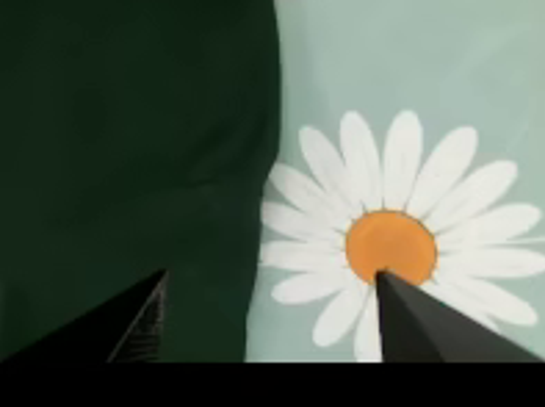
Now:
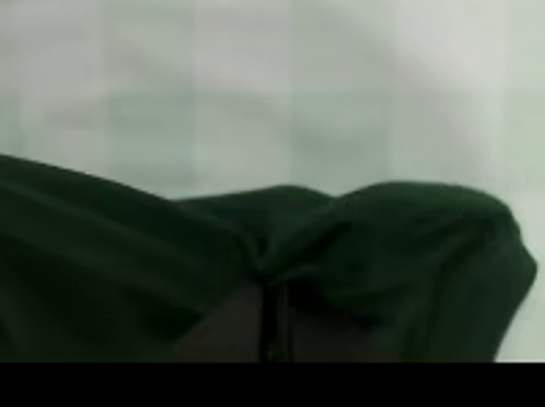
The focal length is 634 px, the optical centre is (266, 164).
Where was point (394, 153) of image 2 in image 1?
out of view
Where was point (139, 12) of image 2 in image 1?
out of view
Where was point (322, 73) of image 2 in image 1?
out of view
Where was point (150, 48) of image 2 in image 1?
out of view
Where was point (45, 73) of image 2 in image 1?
out of view
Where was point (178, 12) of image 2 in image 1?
out of view
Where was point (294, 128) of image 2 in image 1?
out of view
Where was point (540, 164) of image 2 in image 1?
out of view
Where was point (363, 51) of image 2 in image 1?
out of view
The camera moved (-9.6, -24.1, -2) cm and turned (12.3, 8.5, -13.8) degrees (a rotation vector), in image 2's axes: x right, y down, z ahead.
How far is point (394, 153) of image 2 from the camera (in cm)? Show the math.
Match in image 1: out of view, so can't triangulate
Depth by eye ≈ 25.4 cm
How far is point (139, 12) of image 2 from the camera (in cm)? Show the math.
Match in image 1: out of view, so can't triangulate
Depth by eye ≈ 26.9 cm
